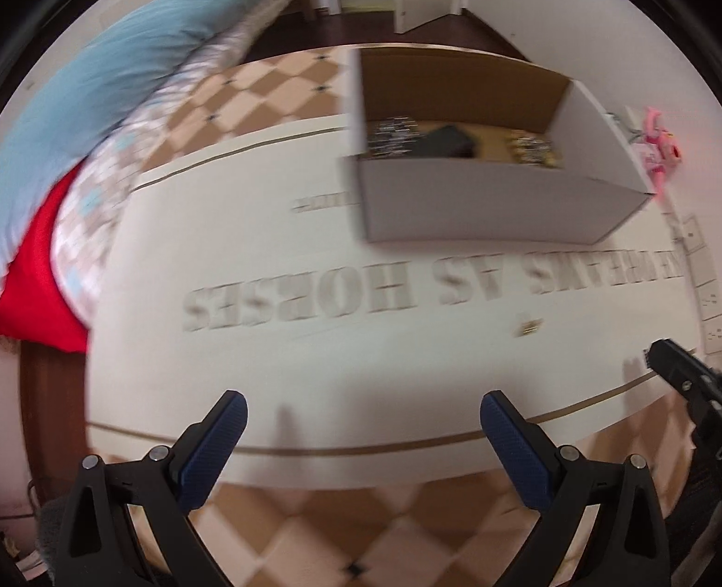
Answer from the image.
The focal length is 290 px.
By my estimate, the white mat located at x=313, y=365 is 15 centimeters from the camera.
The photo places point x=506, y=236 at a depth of 16 centimeters.
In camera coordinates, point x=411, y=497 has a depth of 12 centimeters.
